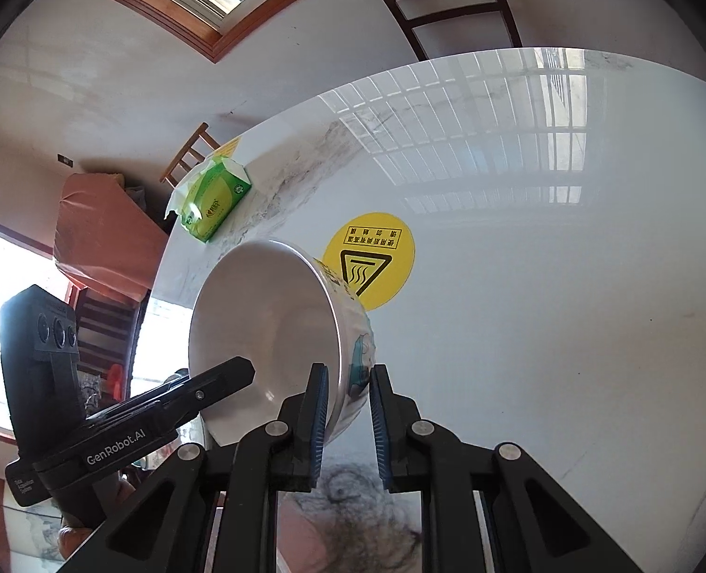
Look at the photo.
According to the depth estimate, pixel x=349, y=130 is 34.0 cm from the camera.
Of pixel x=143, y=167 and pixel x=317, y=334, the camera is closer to pixel x=317, y=334.
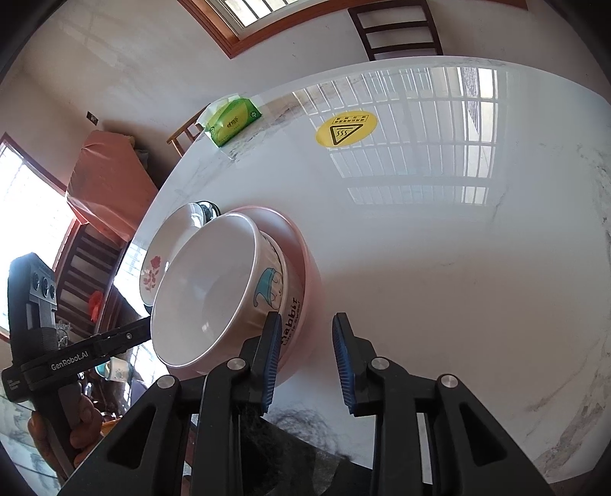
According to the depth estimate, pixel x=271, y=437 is 16.3 cm from the camera.
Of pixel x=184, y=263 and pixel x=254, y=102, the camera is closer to pixel x=184, y=263.
